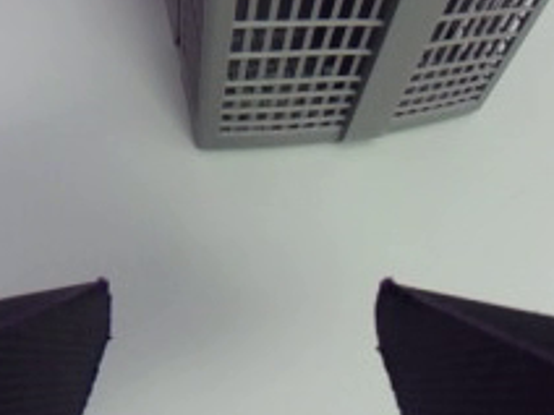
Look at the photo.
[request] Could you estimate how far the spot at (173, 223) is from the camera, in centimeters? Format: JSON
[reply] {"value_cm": 23.5}
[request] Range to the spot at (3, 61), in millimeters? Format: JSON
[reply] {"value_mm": 262}
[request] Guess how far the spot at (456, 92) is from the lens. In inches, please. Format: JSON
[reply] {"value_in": 10.4}
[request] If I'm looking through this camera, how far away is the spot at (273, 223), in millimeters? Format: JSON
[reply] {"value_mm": 242}
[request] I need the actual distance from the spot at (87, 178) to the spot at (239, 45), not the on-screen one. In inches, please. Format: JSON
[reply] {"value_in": 3.5}
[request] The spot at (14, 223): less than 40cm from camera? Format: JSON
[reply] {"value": true}
